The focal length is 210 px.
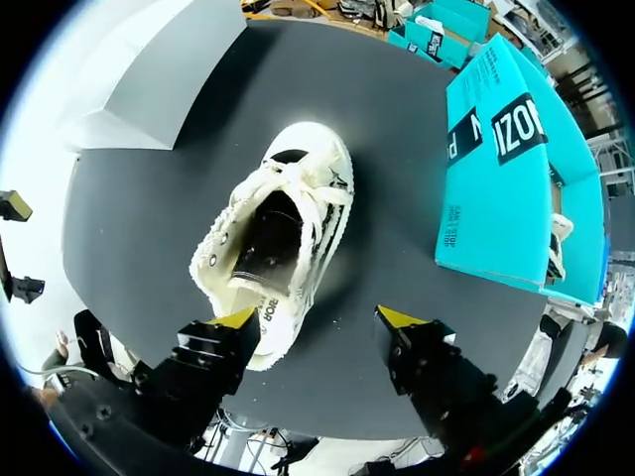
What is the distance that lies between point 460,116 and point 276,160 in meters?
0.24

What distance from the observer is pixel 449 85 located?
0.21 metres

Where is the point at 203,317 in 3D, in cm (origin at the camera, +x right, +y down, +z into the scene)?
(-14.8, 10.6, 22.7)

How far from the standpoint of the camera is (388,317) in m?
0.10

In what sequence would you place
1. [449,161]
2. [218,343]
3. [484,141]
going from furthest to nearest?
[449,161] > [484,141] > [218,343]

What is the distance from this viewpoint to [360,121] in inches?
9.01

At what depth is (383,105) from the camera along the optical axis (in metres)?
0.23

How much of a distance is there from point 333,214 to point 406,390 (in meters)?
0.14

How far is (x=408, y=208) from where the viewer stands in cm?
22.9

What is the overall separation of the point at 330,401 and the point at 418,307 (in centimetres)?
18.1

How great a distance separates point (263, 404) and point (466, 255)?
329mm

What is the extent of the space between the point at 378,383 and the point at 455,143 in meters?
0.34

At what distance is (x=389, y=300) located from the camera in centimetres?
22.9

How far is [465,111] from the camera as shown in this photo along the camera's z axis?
0.586 feet

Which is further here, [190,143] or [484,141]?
[190,143]

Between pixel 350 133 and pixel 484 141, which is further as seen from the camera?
pixel 350 133

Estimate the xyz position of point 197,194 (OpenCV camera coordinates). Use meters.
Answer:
(-0.151, -0.052, 0.227)

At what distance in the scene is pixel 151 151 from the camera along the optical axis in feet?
0.74

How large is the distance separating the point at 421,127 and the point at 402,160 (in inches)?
2.54

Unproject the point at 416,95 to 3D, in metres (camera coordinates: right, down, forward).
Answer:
(0.143, -0.205, 0.229)

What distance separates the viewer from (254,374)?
0.23 metres

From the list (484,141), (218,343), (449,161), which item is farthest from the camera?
(449,161)

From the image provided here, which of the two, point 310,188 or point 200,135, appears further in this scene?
point 200,135
